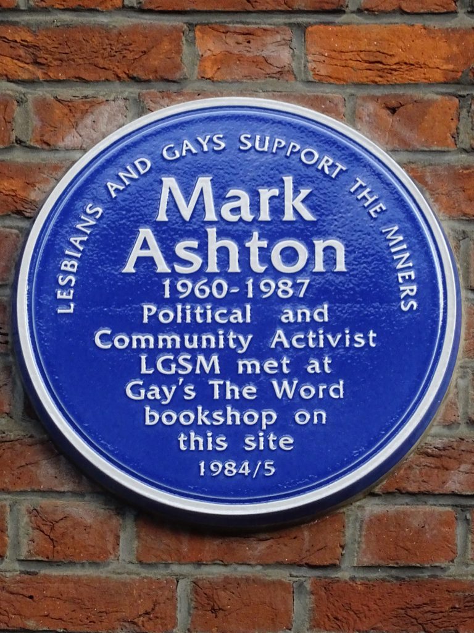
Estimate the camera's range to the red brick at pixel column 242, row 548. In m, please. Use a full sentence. The depth of the red brick at pixel column 242, row 548 is 1.32m.
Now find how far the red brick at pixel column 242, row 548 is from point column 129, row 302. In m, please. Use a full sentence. The real-world distance between point column 129, row 302 and the red brick at pixel column 242, row 548 is approximately 0.29m.
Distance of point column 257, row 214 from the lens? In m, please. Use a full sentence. The z-distance from the camera to point column 257, row 214 is 1.34m.
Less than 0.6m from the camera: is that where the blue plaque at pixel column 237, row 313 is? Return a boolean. False
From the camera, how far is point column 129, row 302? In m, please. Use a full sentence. The picture puts point column 129, row 302 at a depth of 1.32m.
